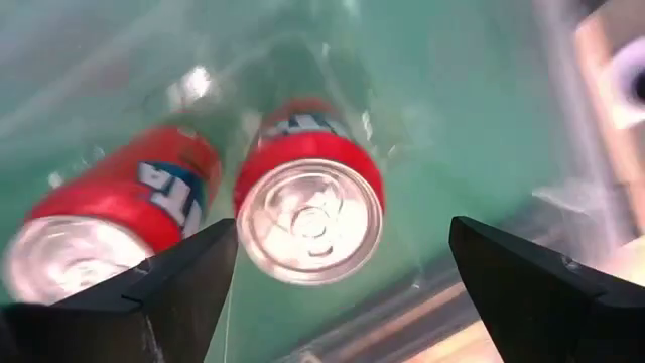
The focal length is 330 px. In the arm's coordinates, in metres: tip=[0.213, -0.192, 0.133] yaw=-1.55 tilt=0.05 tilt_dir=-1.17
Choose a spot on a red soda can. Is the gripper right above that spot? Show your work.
Red soda can: pixel (306, 217)
Going straight down, the gripper lands at: (344, 211)
Gap right in the image ≈ -0.015 m
Gap up in the image ≈ -0.002 m
Image right, in the arm's axes = (cos(yaw), sin(yaw)) = (cos(-1.55), sin(-1.55)) = (0.021, -1.000)
Image up, in the arm's axes = (-sin(yaw), cos(yaw)) = (1.000, 0.021)
Move = gap right × image right + gap up × image up = -0.015 × (0.021, -1.000) + (-0.002) × (1.000, 0.021) = (-0.002, 0.015) m
Target = tip + move = (0.213, -0.192) + (-0.002, 0.015) = (0.211, -0.177) m
Distance to move = √((-0.002)² + 0.015²) = 0.015 m
Lined up (within 0.02 m)? 0.015 < 0.02, so yes
